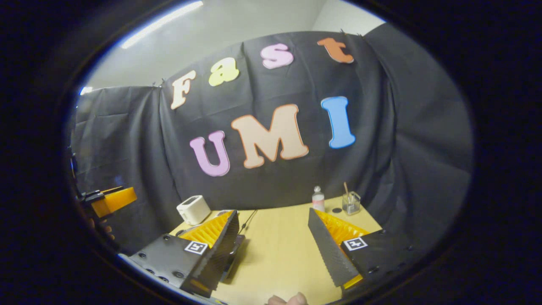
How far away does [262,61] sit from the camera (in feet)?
2.015

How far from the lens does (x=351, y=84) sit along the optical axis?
0.573 m

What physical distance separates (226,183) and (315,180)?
1.696 ft

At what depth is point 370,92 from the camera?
55.6 centimetres

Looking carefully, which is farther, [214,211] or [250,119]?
[214,211]

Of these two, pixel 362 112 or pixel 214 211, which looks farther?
pixel 214 211

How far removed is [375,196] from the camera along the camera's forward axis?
2.247 feet

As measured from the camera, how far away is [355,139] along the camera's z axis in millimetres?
636

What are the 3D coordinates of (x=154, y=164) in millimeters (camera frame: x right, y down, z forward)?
(-770, 61, 656)

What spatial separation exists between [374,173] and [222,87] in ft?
3.543

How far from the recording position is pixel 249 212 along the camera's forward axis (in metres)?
0.784

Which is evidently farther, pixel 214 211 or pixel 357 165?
pixel 214 211

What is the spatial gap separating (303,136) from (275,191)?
384 mm

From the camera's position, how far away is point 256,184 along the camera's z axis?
0.759 metres

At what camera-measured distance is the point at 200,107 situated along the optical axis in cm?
68.6

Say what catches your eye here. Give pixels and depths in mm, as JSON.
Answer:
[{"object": "table", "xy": [279, 258], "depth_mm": 366}]

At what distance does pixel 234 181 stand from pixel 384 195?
0.977m

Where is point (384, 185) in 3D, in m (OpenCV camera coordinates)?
(0.733, 0.218, 0.635)
